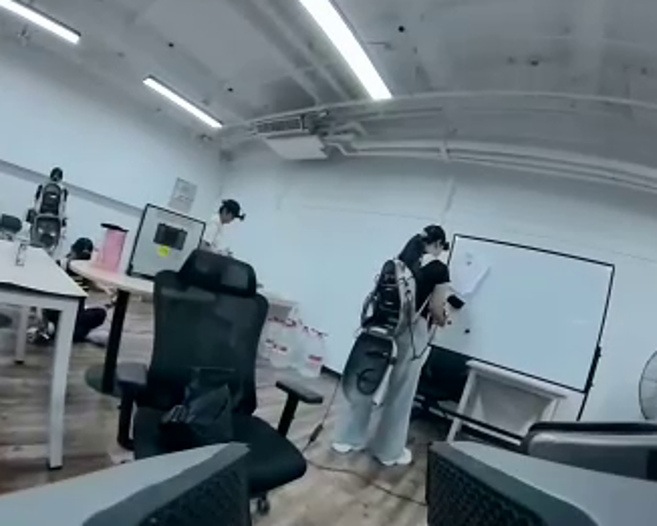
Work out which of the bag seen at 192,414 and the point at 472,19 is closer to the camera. The bag seen at 192,414.
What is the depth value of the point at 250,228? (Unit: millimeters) 5097 millimeters.
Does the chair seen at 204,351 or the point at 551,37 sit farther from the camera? The point at 551,37.
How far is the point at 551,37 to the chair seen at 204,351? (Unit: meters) 3.682 meters.
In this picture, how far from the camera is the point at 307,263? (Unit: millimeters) 4253 millimeters.
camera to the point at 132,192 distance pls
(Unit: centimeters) 463.2 centimeters.
